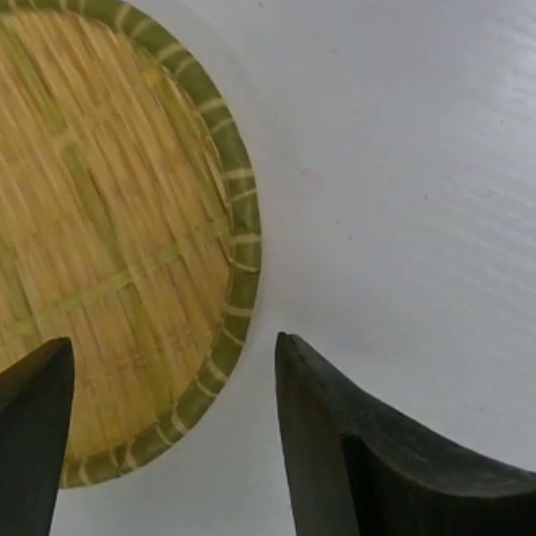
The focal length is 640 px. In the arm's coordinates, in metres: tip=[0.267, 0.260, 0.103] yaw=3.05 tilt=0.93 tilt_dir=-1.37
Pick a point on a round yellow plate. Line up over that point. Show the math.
Round yellow plate: at (46, 223)
Where the gripper would land: (252, 326)
Gap right in the picture ≈ -0.080 m
Gap up in the picture ≈ 0.036 m
Picture right, in the arm's axes = (cos(yaw), sin(yaw)) = (cos(3.05), sin(3.05)) = (-0.996, 0.091)
Picture up, in the arm's axes = (-sin(yaw), cos(yaw)) = (-0.091, -0.996)
Move = gap right × picture right + gap up × picture up = -0.080 × (-0.996, 0.091) + 0.036 × (-0.091, -0.996) = (0.076, -0.043) m
New position = tip + move = (0.267, 0.260) + (0.076, -0.043) = (0.343, 0.217) m
Distance to move = √(0.076² + (-0.043)²) = 0.087 m
Already lined up (within 0.02 m)? 0.087 ≥ 0.02, so no
